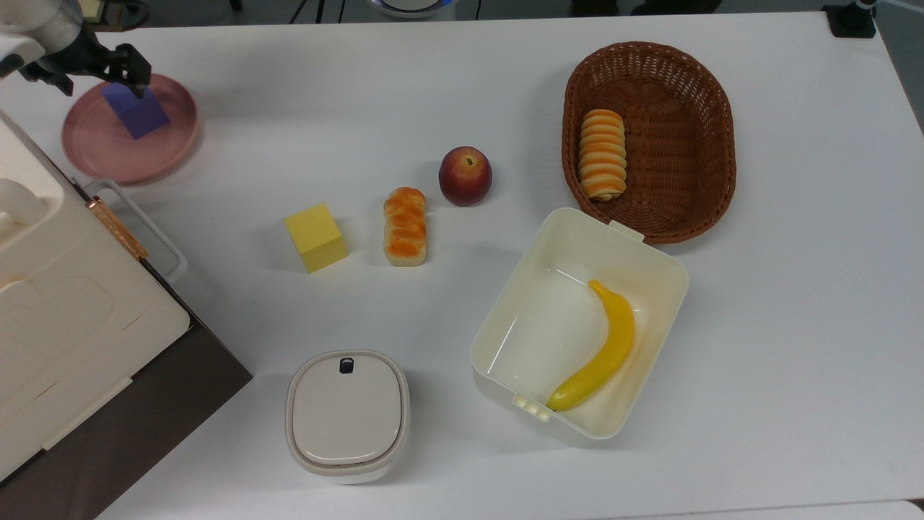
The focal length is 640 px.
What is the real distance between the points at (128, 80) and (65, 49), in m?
0.110
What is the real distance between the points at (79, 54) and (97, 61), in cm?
4.1
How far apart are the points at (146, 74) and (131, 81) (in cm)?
2.1
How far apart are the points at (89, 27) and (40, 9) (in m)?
0.102
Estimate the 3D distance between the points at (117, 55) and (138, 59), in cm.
2.8
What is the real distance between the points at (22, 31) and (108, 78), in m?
0.152
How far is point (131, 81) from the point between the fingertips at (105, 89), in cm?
7.4
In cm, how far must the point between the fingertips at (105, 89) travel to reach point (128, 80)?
7.4
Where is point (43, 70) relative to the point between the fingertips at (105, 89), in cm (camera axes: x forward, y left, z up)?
-5.6, 4.8, 1.0
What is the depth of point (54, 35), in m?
0.683
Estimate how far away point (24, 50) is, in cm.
67.7
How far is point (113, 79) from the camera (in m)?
0.812
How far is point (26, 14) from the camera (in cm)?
64.2
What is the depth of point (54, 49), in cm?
69.9
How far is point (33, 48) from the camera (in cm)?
68.0
